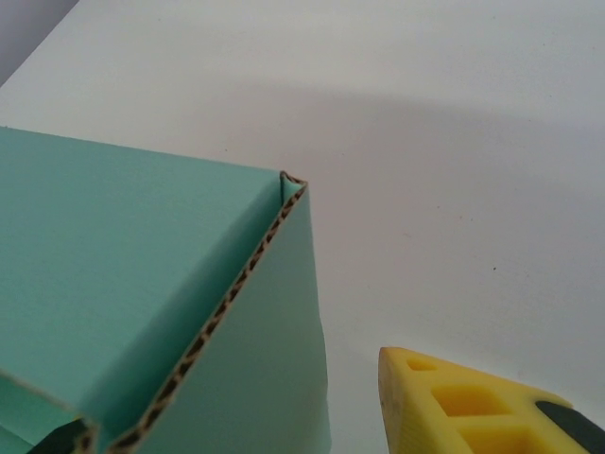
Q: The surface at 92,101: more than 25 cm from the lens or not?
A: yes
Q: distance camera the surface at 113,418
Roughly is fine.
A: 6 cm
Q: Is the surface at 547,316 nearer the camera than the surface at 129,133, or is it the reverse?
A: the surface at 547,316
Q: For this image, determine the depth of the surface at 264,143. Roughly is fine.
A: 29 cm
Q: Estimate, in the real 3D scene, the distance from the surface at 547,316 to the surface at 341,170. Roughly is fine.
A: 14 cm
